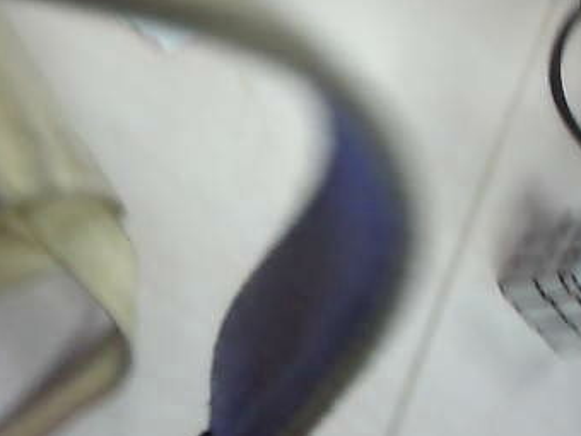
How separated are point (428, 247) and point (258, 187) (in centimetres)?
11.2

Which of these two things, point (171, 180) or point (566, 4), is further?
point (566, 4)

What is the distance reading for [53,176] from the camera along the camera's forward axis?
1.150ft

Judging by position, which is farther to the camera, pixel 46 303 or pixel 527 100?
pixel 527 100

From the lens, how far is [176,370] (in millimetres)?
374

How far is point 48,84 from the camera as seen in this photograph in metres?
0.366

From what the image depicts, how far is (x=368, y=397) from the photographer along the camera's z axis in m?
0.419

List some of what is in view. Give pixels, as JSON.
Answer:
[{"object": "bag strap", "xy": [311, 250]}]

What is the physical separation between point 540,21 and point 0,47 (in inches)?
14.46

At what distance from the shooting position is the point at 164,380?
0.370 m

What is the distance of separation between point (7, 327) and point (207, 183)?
0.115 meters

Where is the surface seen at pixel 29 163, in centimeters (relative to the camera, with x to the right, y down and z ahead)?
(-11.5, -2.4, 34.6)

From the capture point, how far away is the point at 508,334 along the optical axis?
0.473 meters

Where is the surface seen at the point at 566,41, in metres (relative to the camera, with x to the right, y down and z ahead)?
(0.198, -0.126, 0.546)

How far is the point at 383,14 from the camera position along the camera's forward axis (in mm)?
470

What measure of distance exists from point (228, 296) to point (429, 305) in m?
0.125

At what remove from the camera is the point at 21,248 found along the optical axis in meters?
0.341

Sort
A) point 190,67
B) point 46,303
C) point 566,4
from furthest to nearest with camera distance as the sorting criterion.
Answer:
point 566,4 > point 190,67 > point 46,303
